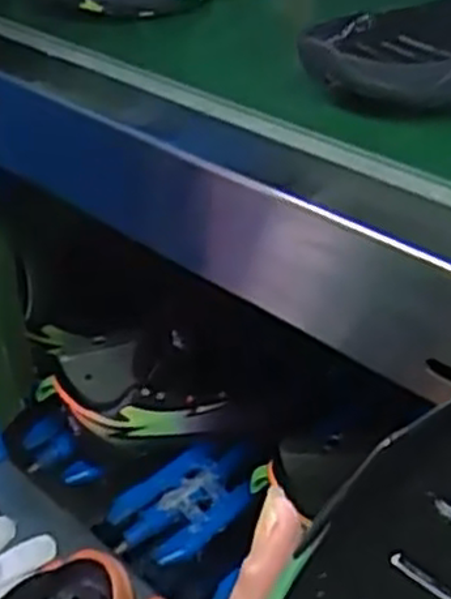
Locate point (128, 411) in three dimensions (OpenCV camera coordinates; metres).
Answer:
(-0.086, 0.101, 0.801)

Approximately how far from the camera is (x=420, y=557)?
0.221m

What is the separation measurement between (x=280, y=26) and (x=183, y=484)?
404mm

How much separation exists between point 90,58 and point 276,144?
0.565 ft

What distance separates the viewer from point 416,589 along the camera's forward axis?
221 mm

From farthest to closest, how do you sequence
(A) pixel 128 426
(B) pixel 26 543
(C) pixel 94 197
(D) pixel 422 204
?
(A) pixel 128 426
(B) pixel 26 543
(C) pixel 94 197
(D) pixel 422 204

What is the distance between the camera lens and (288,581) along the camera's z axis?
221mm

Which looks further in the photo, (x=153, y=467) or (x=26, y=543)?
(x=153, y=467)

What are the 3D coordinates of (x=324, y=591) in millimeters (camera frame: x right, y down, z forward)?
(26, 76, 227)

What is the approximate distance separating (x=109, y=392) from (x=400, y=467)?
596 millimetres

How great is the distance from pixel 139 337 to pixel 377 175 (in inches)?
16.50

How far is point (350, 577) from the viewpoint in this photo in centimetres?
22.6

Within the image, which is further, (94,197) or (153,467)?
(153,467)

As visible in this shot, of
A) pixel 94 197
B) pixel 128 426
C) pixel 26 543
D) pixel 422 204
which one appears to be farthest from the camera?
pixel 128 426

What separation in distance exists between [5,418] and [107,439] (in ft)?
0.371

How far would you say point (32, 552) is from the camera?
728 millimetres

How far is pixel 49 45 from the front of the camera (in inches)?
23.47

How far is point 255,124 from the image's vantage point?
467mm

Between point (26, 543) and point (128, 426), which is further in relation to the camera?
point (128, 426)

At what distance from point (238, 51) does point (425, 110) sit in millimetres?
254

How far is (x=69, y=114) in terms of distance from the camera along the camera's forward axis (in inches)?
19.77

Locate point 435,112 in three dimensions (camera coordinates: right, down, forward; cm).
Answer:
(10.8, -9.6, 44.6)

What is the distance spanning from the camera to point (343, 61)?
42.5 cm
